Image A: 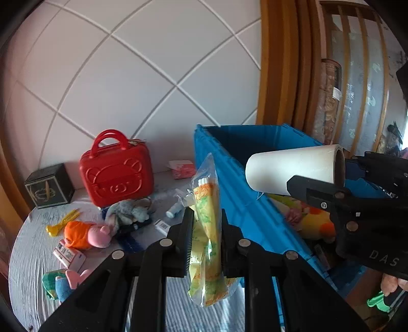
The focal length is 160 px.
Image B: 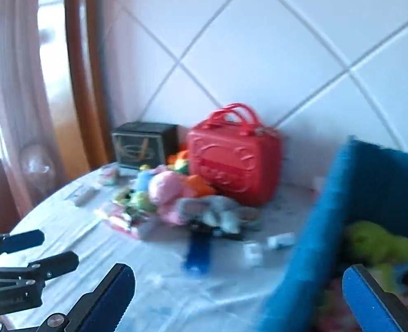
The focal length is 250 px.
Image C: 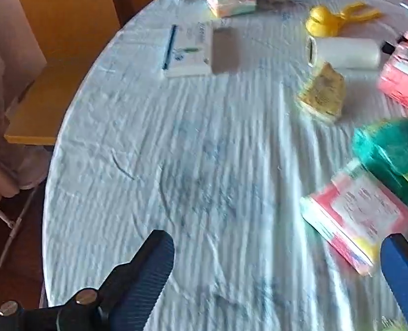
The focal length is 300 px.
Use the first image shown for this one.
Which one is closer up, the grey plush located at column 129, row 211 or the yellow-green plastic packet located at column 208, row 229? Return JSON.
{"value": "yellow-green plastic packet"}
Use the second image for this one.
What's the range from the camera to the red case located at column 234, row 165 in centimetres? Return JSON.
{"value_cm": 72.2}
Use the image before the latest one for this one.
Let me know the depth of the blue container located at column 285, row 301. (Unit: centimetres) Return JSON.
{"value_cm": 17.8}
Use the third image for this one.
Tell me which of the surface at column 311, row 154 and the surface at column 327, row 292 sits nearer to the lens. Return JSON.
{"value": "surface at column 327, row 292"}
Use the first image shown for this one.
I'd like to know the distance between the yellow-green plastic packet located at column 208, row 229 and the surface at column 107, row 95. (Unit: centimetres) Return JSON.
{"value_cm": 67.2}
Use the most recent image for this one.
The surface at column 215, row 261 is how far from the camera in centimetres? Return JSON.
{"value_cm": 27.8}
